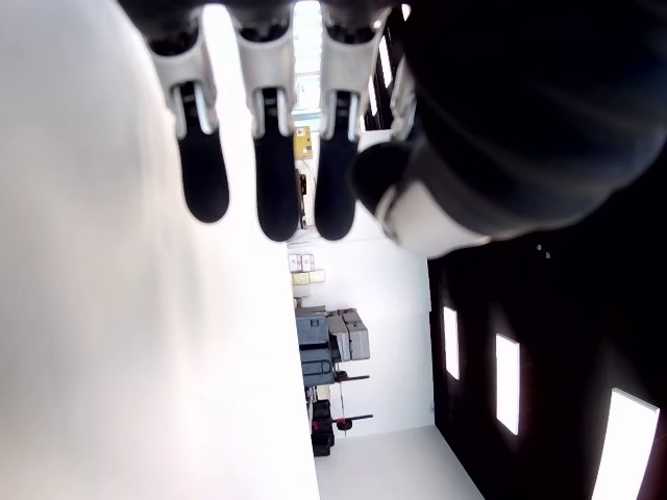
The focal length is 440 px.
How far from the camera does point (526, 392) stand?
2.41 m

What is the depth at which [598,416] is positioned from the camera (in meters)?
1.71

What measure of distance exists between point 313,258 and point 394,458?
1.95 m

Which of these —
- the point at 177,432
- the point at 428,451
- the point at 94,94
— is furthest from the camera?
the point at 428,451

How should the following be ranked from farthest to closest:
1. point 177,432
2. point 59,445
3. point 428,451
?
point 428,451 > point 177,432 > point 59,445

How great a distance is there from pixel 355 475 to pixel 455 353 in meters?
1.36

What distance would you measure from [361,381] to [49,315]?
4.02m

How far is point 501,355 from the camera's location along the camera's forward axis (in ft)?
8.97

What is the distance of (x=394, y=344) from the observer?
3854 mm

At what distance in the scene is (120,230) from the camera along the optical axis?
102 mm

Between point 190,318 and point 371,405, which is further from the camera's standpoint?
point 371,405

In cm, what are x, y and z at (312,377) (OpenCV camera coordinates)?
(-14.8, 98.6, 333.8)

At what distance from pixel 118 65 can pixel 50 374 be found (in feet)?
0.27

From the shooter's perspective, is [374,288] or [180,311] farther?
[374,288]

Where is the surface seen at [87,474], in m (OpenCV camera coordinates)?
(-0.050, 0.046, 0.067)

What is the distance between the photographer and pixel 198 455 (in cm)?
14.1

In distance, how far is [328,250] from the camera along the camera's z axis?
3.82 metres

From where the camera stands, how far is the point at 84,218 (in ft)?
0.27

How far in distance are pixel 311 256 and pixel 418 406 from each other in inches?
69.26

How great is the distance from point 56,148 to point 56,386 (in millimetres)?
47

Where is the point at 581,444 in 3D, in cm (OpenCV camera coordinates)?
(134.1, 103.2, 182.0)

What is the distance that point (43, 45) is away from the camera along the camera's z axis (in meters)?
0.06
